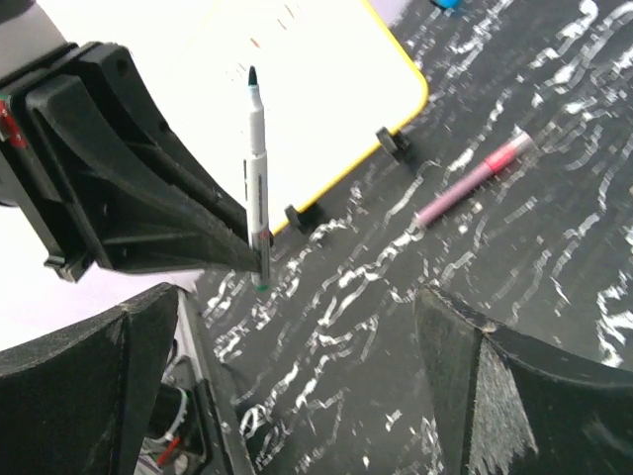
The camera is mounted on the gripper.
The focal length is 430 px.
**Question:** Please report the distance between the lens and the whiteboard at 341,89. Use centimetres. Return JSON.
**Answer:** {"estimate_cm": 48.3}

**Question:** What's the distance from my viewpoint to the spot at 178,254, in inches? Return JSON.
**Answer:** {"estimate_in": 8.7}

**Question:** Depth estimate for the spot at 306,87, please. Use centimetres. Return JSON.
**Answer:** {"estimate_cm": 50.3}

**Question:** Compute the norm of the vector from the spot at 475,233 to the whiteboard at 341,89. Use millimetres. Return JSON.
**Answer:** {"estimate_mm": 234}

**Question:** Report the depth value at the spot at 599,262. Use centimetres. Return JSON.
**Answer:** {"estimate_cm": 26.3}

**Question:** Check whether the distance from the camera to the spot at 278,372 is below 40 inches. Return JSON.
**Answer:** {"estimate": true}

